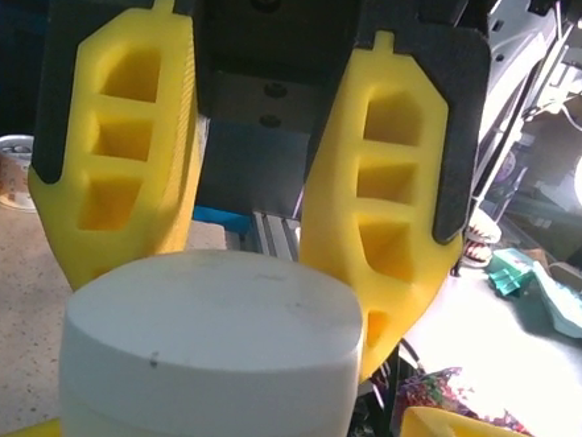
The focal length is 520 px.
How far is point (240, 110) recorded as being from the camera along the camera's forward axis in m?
0.150

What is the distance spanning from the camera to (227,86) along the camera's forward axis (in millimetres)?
141

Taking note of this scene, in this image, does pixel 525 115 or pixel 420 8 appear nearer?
pixel 420 8

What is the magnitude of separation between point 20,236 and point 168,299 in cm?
52.1

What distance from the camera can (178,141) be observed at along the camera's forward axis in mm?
94

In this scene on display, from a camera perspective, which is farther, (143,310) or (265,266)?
(265,266)

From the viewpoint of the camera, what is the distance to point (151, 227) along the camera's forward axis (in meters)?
0.091

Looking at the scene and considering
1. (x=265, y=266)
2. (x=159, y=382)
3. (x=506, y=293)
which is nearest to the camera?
(x=159, y=382)

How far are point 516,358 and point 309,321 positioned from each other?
24.36 inches

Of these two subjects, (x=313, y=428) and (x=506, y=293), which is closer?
(x=313, y=428)

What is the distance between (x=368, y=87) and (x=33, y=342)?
1.278ft

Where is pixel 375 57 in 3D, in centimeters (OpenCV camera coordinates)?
(1.5, -2.9, 9.7)

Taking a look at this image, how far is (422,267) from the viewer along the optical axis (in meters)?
0.095

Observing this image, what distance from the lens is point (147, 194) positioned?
9.1 cm

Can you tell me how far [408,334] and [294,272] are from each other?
0.528 meters

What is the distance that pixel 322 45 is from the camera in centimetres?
12.8

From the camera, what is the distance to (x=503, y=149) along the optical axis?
69.8 cm

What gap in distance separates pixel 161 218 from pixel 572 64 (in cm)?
71.2

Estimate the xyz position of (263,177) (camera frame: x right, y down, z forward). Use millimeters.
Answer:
(-40, -57, 725)

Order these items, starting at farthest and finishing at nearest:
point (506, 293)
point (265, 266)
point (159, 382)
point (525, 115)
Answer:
1. point (506, 293)
2. point (525, 115)
3. point (265, 266)
4. point (159, 382)

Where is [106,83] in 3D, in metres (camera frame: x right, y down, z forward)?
(-0.034, -0.025, 0.094)

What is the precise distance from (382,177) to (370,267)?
1.8 centimetres

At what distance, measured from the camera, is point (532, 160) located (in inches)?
38.86
